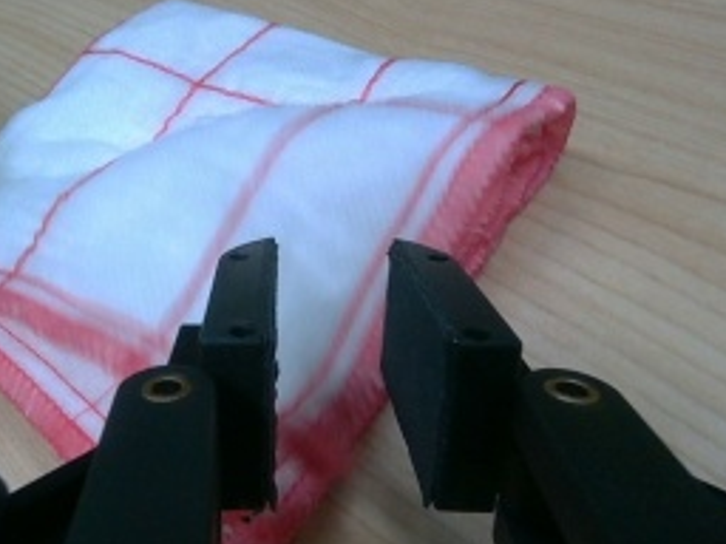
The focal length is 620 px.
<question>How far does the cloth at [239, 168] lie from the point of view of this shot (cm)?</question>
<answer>Roughly 14.7 centimetres from the viewpoint.</answer>
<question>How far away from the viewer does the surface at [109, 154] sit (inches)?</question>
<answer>The surface at [109, 154] sits about 6.2 inches away.</answer>
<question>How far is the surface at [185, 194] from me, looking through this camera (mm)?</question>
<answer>The camera is 141 millimetres from the surface at [185, 194].</answer>
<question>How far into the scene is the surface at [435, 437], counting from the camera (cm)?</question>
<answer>Somewhere near 7.8 centimetres.</answer>
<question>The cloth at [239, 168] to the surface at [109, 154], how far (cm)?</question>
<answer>It comes to 4.0 centimetres.</answer>
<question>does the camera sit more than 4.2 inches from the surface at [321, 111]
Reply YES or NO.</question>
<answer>YES.</answer>
